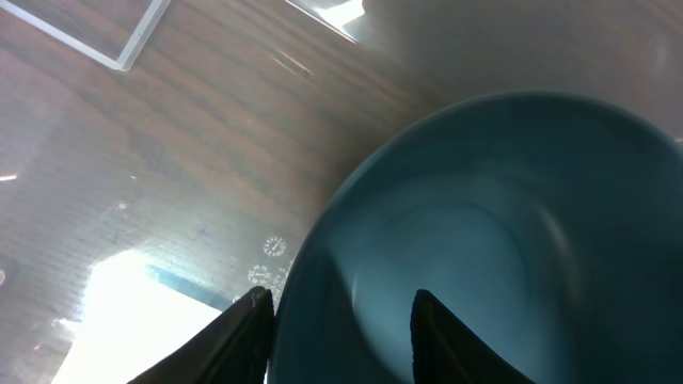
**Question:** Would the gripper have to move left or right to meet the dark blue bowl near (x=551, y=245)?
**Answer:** Right

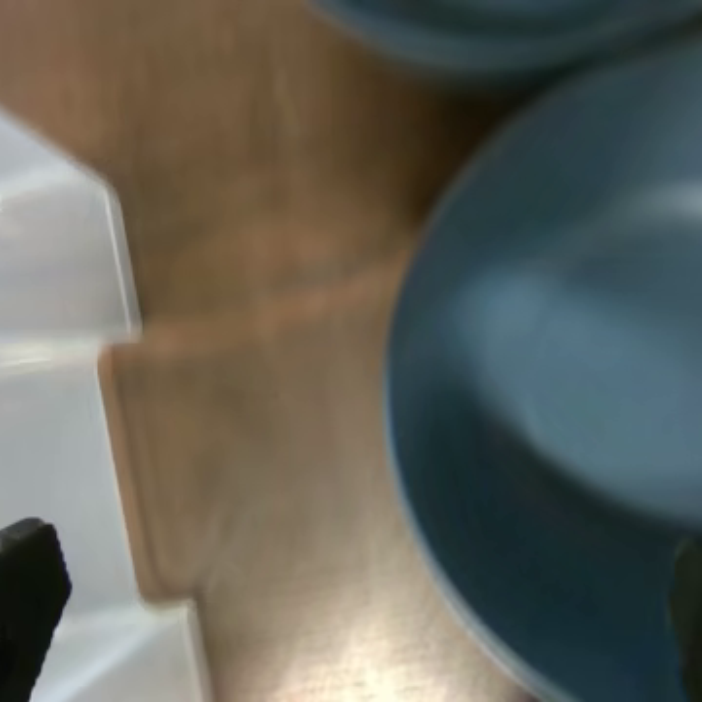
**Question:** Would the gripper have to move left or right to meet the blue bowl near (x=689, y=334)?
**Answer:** Right

